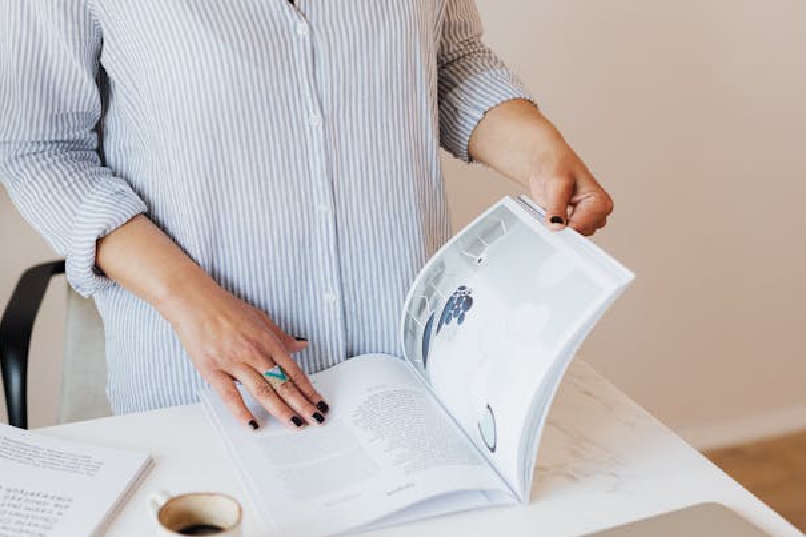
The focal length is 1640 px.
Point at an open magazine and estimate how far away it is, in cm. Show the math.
Location: (438, 385)
Endpoints: (271, 533), (598, 249)
Apparent size = √((598 − 271)² + (533 − 249)²) = 433 px
Physical size ≈ 36.9 cm
Depth = focal length × physical size / apparent size = 1640 × 36.9 / 433 = 139.8 cm
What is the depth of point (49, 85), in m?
1.59
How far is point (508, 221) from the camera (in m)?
1.46
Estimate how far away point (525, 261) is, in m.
1.40
